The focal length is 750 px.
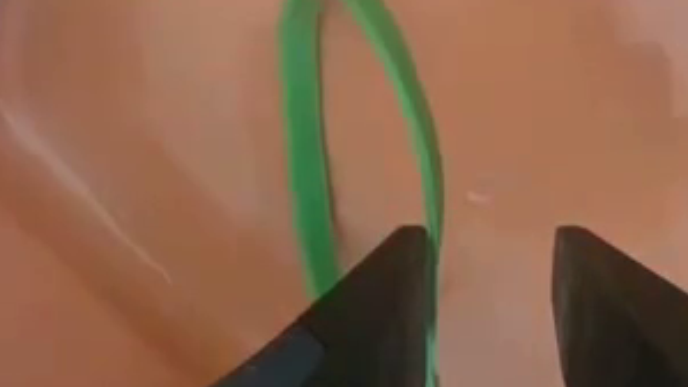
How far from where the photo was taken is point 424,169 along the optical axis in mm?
131

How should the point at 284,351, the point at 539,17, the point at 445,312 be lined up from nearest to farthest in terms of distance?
the point at 284,351 → the point at 539,17 → the point at 445,312

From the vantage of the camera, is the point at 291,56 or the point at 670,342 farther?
the point at 291,56

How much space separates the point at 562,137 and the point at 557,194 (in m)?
0.010

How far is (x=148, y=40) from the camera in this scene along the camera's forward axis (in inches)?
5.17

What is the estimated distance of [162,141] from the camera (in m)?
0.136

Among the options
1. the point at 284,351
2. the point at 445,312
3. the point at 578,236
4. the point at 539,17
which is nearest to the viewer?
the point at 284,351

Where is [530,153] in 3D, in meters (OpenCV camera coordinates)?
(0.032, -0.007, 0.126)

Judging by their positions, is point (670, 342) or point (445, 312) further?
point (445, 312)

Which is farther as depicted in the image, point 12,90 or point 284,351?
point 12,90

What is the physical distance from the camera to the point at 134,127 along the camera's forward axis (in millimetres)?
136

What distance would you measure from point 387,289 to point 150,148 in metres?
0.071

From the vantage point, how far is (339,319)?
0.238 ft

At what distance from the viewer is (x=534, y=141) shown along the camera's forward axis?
12.5 cm

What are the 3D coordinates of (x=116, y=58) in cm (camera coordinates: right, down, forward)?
(-3.9, -2.4, 13.3)

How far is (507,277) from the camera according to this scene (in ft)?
0.442

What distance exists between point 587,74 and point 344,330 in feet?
0.234

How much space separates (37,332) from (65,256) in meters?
0.015

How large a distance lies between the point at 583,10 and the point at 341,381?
81mm

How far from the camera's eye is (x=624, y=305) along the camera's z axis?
76mm

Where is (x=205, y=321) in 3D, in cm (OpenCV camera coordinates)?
(-2.5, 2.3, 14.3)

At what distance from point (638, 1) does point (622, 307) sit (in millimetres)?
61

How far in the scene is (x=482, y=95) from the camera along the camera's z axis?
0.125m
